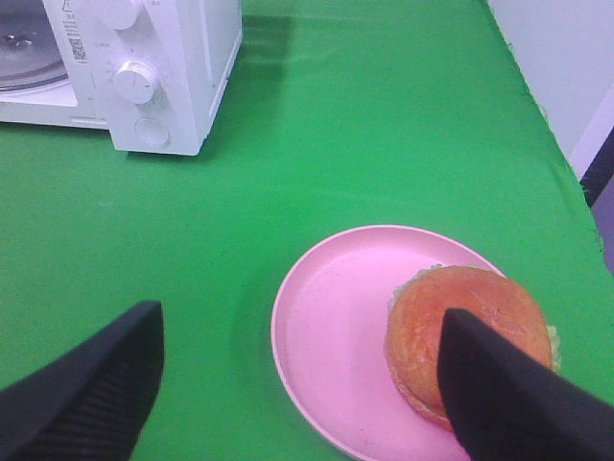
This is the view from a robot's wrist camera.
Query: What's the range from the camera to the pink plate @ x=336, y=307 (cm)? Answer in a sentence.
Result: The distance between the lens and the pink plate @ x=336, y=307 is 40 centimetres.
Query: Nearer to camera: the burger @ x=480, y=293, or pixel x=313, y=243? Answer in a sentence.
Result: In the comparison between the burger @ x=480, y=293 and pixel x=313, y=243, the closer to the camera is the burger @ x=480, y=293.
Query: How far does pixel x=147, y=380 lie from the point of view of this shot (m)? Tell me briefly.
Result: The camera is separated from pixel x=147, y=380 by 0.10 metres.
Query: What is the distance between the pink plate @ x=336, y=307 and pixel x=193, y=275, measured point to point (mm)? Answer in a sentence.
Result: The pink plate @ x=336, y=307 and pixel x=193, y=275 sit about 132 millimetres from each other.
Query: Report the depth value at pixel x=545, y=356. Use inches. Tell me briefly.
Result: The z-distance from the camera to pixel x=545, y=356 is 11 inches.
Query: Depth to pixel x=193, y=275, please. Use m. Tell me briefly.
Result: The depth of pixel x=193, y=275 is 0.43 metres.
